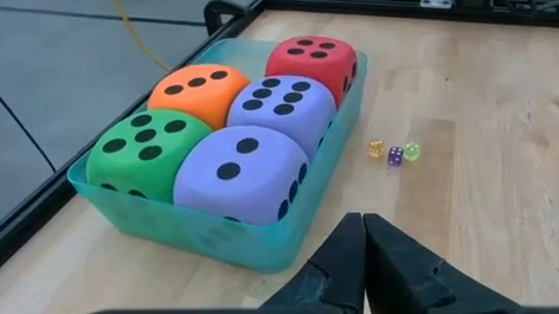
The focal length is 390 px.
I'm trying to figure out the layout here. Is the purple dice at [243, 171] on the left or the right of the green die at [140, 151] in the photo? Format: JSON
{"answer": "right"}

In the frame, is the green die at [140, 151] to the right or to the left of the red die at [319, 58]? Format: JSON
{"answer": "left"}

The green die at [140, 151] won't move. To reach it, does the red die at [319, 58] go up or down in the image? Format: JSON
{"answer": "down"}

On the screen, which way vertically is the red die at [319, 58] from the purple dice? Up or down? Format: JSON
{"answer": "up"}

